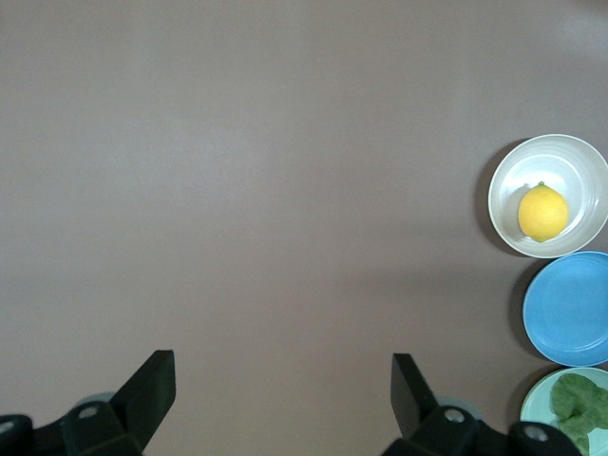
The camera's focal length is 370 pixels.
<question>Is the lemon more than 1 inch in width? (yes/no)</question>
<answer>Yes</answer>
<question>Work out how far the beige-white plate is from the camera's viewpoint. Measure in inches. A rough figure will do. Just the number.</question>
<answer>23</answer>
